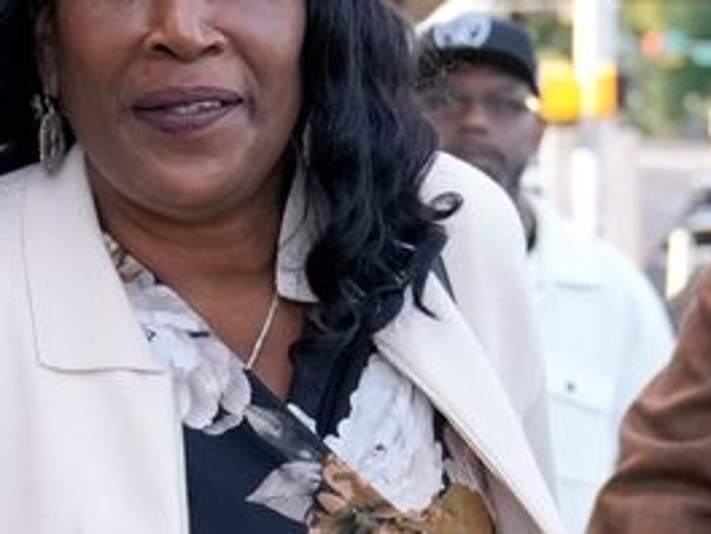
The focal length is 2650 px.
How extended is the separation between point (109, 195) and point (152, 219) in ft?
0.16

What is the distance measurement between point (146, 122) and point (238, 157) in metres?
0.09

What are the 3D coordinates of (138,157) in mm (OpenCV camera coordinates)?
(-206, -104, 2570)

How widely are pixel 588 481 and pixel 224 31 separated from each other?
9.58ft

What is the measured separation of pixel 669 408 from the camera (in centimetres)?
352

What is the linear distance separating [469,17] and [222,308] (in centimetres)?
375

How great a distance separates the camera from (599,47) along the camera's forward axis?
19132 millimetres

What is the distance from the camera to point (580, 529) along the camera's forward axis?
5218 mm

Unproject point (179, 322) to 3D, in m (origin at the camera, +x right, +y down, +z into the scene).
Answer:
(-0.17, 0.05, 2.57)

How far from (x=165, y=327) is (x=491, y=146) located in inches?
134

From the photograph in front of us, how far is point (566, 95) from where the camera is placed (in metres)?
18.6

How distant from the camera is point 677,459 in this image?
345 centimetres

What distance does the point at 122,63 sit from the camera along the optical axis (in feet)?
8.39

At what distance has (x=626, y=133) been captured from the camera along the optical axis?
2955 centimetres

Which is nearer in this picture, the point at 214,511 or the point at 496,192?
the point at 214,511

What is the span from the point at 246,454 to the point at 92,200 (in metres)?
0.31

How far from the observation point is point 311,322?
2.64 meters

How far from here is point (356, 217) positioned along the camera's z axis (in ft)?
8.71

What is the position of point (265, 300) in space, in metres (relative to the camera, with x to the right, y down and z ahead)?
(-0.09, 0.03, 2.66)
